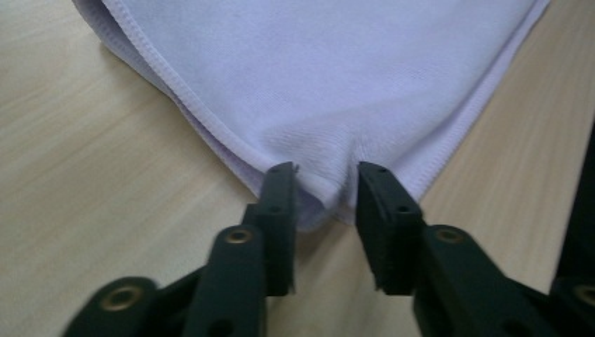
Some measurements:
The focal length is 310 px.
The depth of the surface at <264, 56> is 16cm.
Looking through the camera, the towel @ <315, 84> is about 16cm away.
Comparing the surface at <453, 79> with the surface at <409, 179>, the nearer to the camera is the surface at <409, 179>.
For the surface at <77, 212> versus the surface at <129, 101>, the deeper object is the surface at <129, 101>.
The depth of the surface at <446, 121> is 16cm.
